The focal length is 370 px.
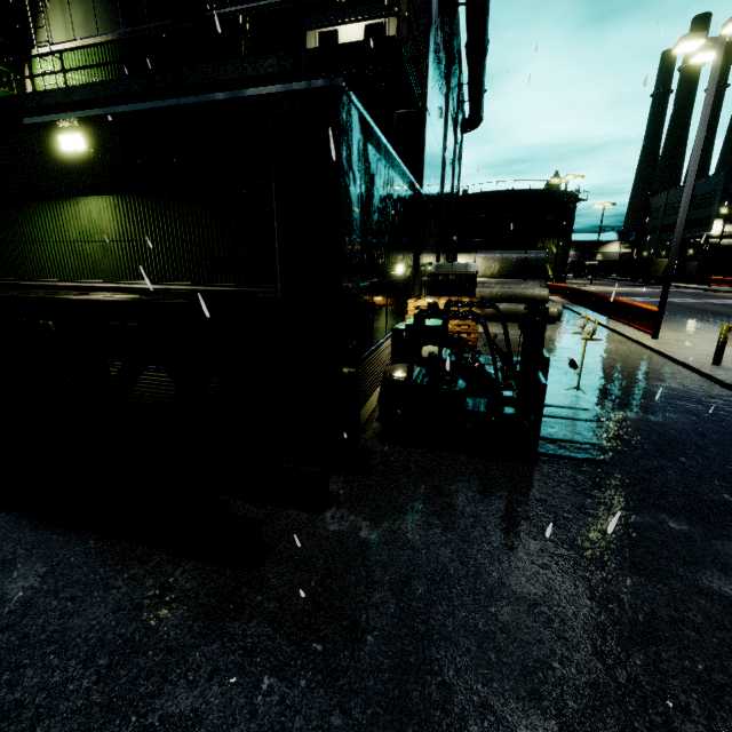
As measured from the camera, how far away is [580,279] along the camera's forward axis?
71562 millimetres

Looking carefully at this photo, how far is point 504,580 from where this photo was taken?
3.60 meters

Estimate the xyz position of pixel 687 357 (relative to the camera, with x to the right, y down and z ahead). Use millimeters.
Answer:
(10219, -272, 11617)

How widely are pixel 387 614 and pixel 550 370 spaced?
30.5ft

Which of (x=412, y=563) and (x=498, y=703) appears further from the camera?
(x=412, y=563)

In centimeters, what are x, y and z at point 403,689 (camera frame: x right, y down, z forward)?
(27, 236, 268)

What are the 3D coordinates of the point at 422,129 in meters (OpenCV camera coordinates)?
(1.76, -7.35, 11.38)

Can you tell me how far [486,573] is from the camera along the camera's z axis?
3.67 m

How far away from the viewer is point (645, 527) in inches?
170

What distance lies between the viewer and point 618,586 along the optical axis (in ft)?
11.6

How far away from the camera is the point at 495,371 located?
553 centimetres

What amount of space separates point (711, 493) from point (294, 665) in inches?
225

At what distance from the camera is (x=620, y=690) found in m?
2.68

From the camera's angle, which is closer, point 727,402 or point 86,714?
point 86,714

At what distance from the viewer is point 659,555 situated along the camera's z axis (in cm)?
392

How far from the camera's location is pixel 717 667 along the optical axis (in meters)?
2.83

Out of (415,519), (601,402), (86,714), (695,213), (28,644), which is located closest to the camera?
(86,714)

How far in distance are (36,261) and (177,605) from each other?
700 centimetres

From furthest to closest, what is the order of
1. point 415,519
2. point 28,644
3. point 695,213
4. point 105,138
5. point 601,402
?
point 695,213, point 601,402, point 105,138, point 415,519, point 28,644

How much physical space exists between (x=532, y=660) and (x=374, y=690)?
1263mm

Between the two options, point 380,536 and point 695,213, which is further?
point 695,213

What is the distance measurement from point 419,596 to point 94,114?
7667 millimetres

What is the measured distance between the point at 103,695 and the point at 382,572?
2.32 m
